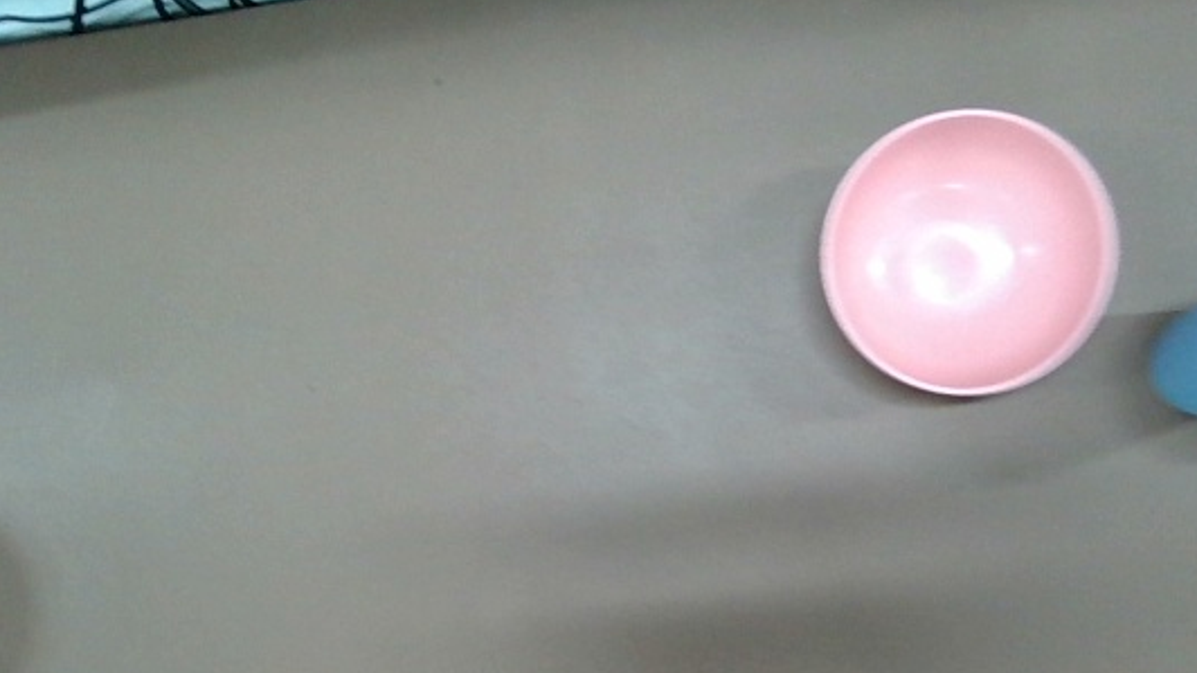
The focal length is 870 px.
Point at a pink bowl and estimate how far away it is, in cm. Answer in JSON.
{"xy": [968, 241], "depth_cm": 45.0}
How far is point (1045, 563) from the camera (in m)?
0.469
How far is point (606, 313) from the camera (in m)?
0.485
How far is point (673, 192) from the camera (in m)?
0.478
